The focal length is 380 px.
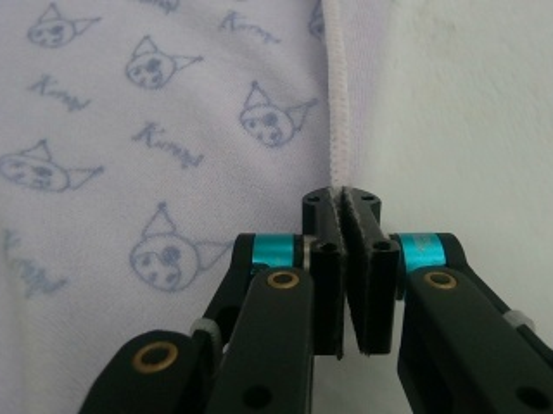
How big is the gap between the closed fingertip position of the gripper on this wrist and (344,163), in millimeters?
26

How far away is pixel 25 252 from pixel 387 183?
0.384 feet

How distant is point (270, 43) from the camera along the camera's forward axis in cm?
15.7

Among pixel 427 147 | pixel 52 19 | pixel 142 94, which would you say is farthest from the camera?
pixel 52 19

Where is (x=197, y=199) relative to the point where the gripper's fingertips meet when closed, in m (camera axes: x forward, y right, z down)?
(0.013, -0.041, -0.009)

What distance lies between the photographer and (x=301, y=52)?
15.4cm

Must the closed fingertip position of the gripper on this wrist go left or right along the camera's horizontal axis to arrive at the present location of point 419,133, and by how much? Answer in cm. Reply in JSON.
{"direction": "right", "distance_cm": 3.5}

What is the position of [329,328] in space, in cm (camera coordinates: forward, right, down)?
(8.0, 1.1, 2.6)

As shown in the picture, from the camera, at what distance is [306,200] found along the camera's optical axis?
96mm

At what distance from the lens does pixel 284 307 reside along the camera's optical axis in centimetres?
6.2

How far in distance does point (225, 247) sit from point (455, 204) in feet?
0.242

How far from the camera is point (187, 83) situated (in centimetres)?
14.9

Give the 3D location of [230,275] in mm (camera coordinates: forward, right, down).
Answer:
(78, -9, 14)

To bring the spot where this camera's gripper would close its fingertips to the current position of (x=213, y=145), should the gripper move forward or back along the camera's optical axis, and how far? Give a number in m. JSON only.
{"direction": "forward", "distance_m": 0.023}

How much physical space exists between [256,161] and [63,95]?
84 mm

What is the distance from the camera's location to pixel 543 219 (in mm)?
112

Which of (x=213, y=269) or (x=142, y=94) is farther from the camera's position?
(x=142, y=94)

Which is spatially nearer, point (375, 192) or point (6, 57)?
point (375, 192)

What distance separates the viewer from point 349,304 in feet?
0.283

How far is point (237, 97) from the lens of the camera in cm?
14.4

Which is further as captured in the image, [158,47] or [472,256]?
[158,47]

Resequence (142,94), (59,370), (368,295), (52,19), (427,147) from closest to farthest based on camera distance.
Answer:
(368,295)
(59,370)
(427,147)
(142,94)
(52,19)

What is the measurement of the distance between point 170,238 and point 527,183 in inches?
4.60

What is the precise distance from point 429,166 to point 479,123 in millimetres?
28

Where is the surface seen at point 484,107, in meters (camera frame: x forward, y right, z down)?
(0.134, 0.077, -0.037)

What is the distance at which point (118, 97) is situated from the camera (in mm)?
149

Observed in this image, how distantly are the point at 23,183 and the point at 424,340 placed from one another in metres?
0.136
